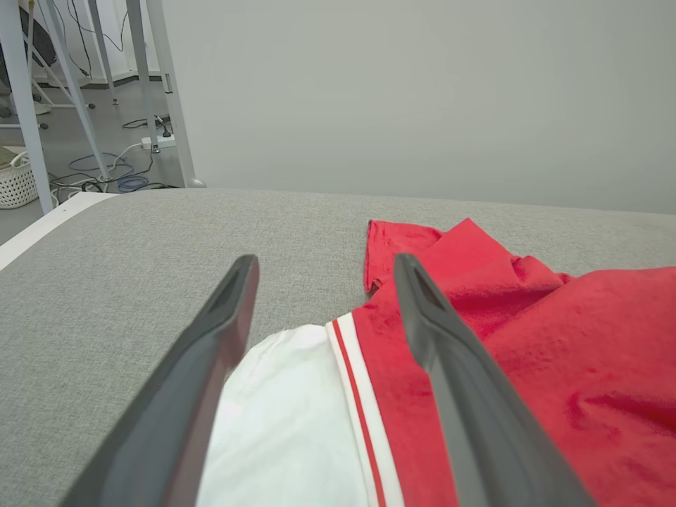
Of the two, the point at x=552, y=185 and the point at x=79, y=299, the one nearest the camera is the point at x=79, y=299.
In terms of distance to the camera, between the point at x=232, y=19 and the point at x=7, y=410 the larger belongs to the point at x=232, y=19.
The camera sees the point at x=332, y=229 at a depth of 359 millimeters.
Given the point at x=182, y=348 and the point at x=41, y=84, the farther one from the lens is the point at x=41, y=84.
